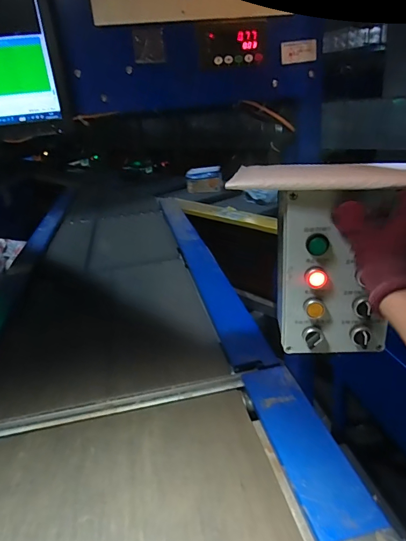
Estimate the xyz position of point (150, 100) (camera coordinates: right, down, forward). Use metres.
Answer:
(-0.082, -0.265, 0.613)

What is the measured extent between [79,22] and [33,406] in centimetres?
77.7

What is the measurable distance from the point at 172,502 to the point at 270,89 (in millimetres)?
691

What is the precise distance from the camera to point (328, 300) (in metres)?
0.55

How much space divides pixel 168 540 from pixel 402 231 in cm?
54.6

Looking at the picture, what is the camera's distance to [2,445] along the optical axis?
792 mm

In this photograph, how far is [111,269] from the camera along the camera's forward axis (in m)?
1.60

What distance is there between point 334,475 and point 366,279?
15.81 inches

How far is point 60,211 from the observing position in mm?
2467

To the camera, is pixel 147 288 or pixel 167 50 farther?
pixel 147 288

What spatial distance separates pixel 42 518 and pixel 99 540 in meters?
0.11

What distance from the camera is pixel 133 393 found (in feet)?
3.00

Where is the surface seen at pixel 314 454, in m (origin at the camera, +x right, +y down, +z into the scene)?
(0.190, 0.314, 0.673)

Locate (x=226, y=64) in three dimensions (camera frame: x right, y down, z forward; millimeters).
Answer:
(36, -314, 600)

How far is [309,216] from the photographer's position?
50.9 centimetres

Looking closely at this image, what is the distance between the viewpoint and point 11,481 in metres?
0.70

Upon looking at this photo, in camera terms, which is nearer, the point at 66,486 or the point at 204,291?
the point at 66,486

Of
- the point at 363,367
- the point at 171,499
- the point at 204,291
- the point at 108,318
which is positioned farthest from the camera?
the point at 363,367

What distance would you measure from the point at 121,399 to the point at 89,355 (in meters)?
0.22

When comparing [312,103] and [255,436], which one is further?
[255,436]

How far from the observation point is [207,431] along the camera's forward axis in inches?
30.73

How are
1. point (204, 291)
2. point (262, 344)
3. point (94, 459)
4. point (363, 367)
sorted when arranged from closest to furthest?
point (94, 459), point (262, 344), point (204, 291), point (363, 367)

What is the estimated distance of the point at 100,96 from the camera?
1.922 ft
